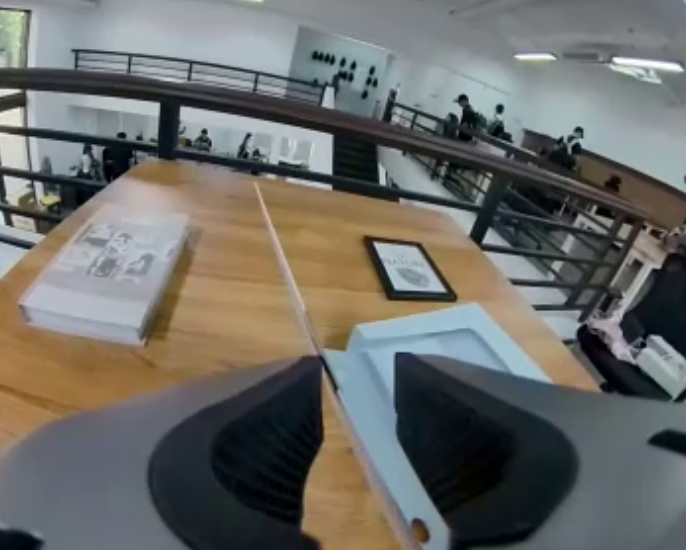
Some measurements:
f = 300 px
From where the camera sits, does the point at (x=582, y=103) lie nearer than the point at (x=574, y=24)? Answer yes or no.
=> no
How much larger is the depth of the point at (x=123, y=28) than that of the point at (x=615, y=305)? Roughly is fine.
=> 3.0m
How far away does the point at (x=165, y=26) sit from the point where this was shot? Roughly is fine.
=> 4.3m
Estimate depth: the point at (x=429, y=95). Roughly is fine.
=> 6.1m
